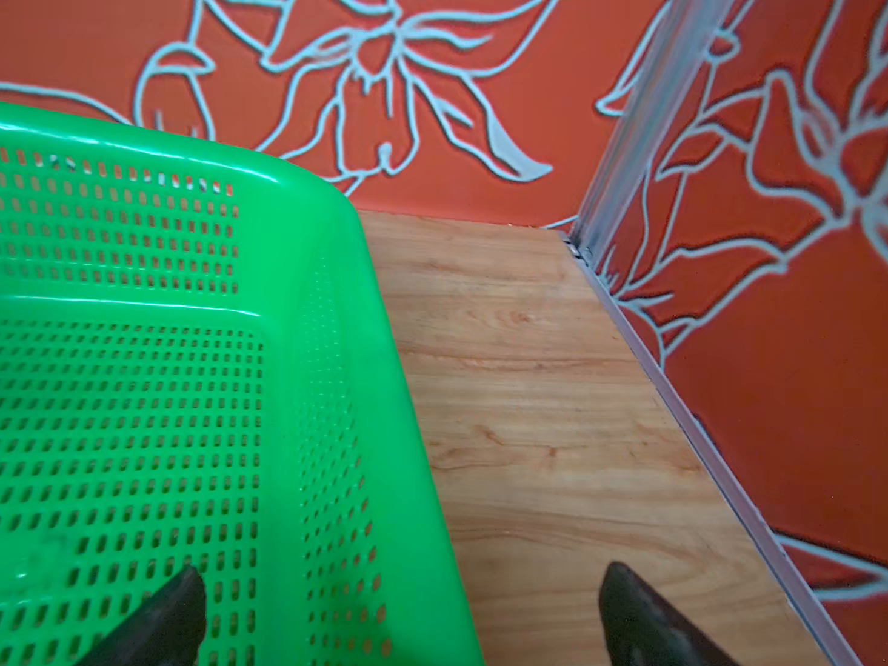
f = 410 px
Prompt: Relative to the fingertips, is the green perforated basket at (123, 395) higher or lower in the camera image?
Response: higher

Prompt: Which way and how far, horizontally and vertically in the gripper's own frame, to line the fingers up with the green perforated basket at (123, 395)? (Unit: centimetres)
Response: 15.8 centimetres to the left, 3.3 centimetres down

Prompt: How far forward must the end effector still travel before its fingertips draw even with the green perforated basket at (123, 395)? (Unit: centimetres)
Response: approx. 13.0 centimetres

